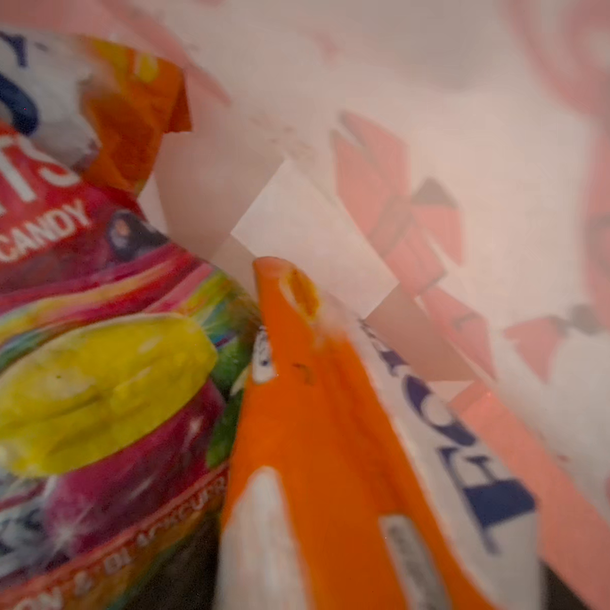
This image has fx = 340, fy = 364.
Which one's closer to my fingers, the multicolour candy packet at <65, 341> or the orange packet at <407, 535>? Answer: the orange packet
